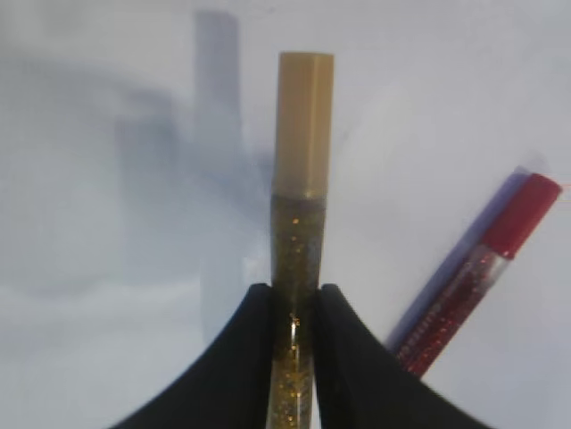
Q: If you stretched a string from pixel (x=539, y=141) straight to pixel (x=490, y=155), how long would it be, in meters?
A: Close to 0.02m.
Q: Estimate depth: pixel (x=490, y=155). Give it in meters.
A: About 0.16m from the camera.
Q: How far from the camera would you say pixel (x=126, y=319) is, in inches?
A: Close to 6in.
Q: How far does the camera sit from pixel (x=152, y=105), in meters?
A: Pixel (x=152, y=105) sits about 0.13m away.
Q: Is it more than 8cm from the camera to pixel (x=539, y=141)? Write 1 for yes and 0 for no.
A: 1
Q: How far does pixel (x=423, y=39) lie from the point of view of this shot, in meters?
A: It's about 0.14m away.
